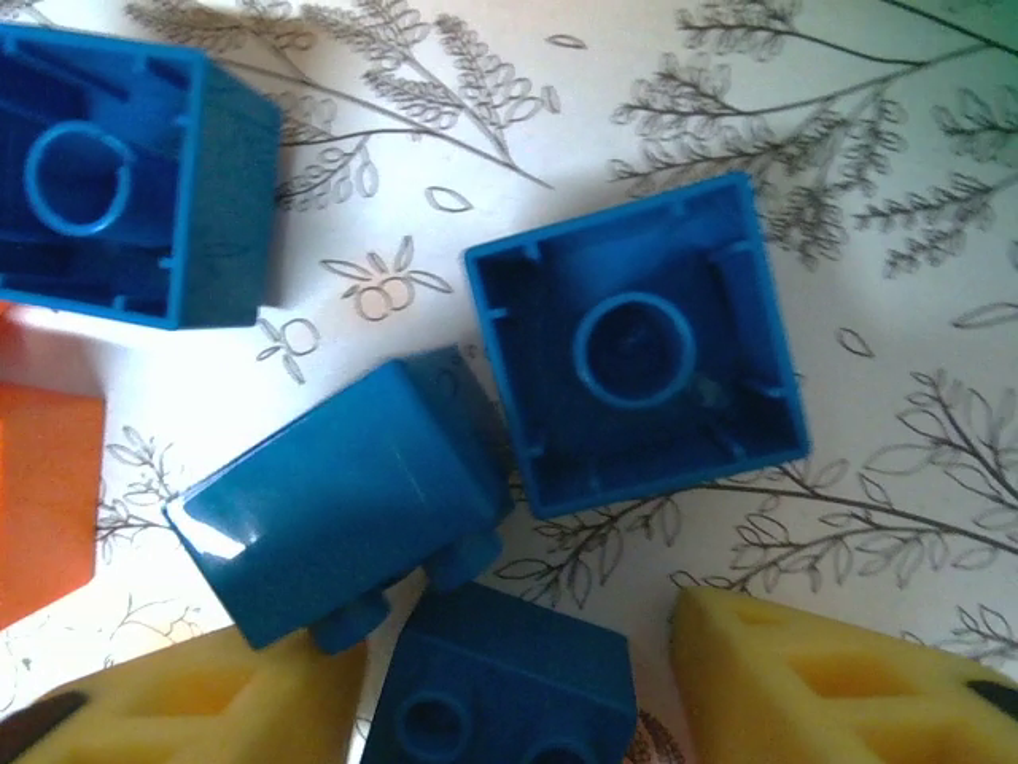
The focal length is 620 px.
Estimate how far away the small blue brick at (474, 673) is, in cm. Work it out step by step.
Actual size ≈ 3.1 cm
Edges: (387, 673), (632, 673)
Apparent size = 632 − 387 = 245 px
Depth = focal length × actual size / apparent size = 620 × 3.1 / 245 = 7.8 cm
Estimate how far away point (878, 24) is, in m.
0.082
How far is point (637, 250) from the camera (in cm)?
7.6
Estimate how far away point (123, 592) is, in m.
0.103
